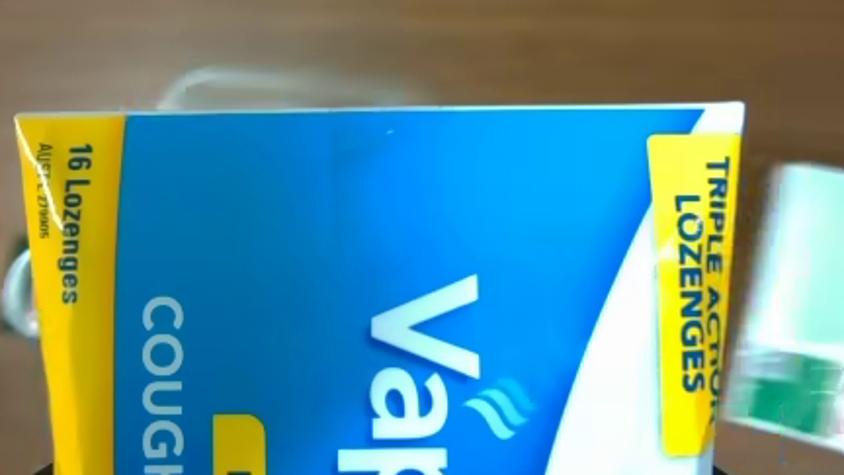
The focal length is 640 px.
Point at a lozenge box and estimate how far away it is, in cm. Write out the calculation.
Pixel: (387, 358)
Endpoints: (41, 349), (725, 337)
Span in the image = √((725 - 41)² + (349 - 337)²) = 684 px
Physical span ≈ 7.4 cm
Distance = focal length · physical span / span in the image = 640 · 7.4 / 684 = 6.9 cm
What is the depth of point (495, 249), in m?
0.07
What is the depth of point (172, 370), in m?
0.07
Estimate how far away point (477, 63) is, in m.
0.37
